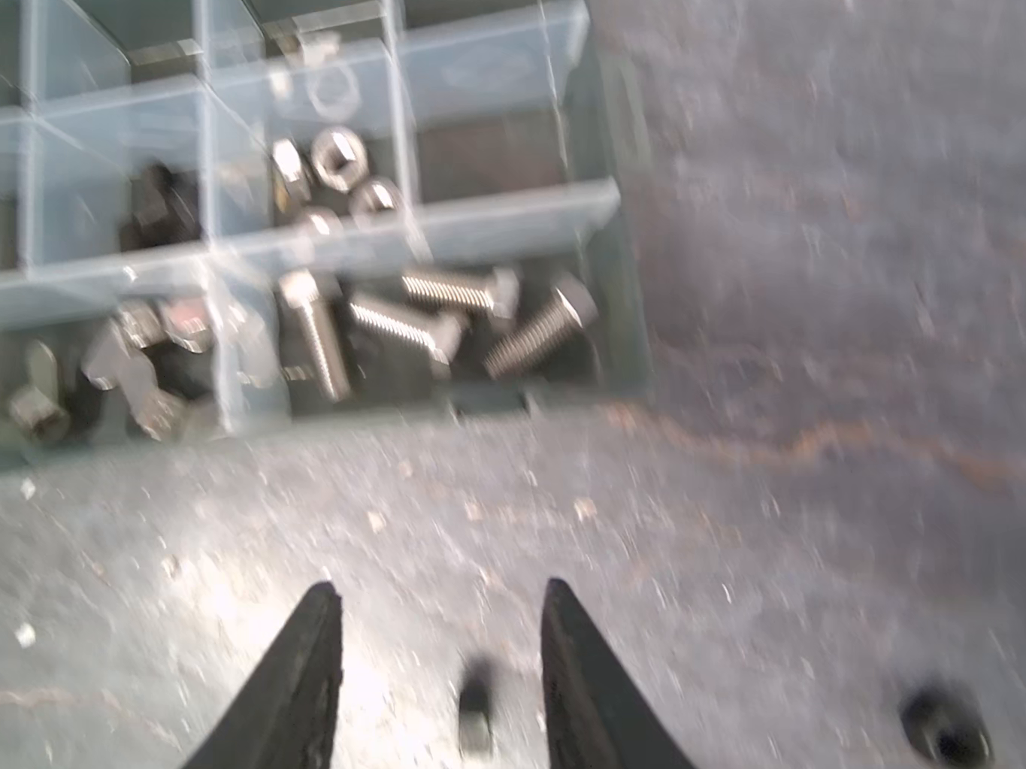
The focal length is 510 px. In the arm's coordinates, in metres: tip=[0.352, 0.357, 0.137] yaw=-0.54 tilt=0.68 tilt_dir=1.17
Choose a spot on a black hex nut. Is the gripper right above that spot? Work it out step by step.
Black hex nut: at (945, 734)
Where the gripper would land: (467, 519)
Gap right in the image ≈ 0.169 m
Gap up in the image ≈ -0.066 m
Image right, in the arm's axes = (cos(yaw), sin(yaw)) = (cos(-0.54), sin(-0.54)) = (0.858, -0.514)
Image up, in the arm's axes = (-sin(yaw), cos(yaw)) = (0.514, 0.858)
Move = gap right × image right + gap up × image up = 0.169 × (0.858, -0.514) + (-0.066) × (0.514, 0.858) = (0.111, -0.143) m
New position = tip + move = (0.352, 0.357) + (0.111, -0.143) = (0.463, 0.214) m
Length of the move = √(0.111² + (-0.143)²) = 0.181 m
Lined up (within 0.02 m)? 0.181 ≥ 0.02, so no
